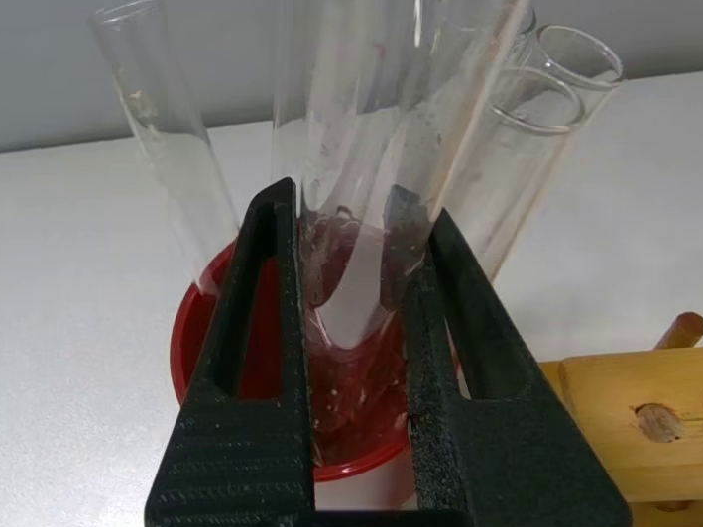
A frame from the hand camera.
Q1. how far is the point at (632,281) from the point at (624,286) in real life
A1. 4 millimetres

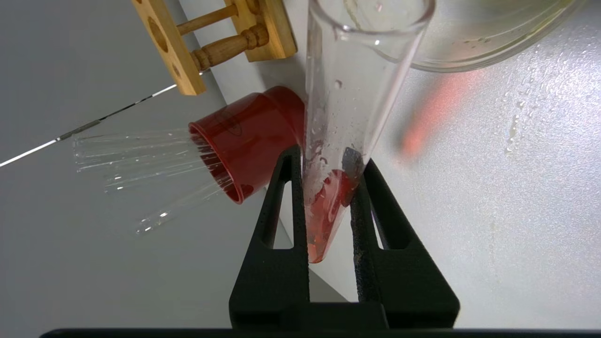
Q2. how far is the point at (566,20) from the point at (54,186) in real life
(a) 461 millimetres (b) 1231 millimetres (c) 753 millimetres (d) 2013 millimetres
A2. a

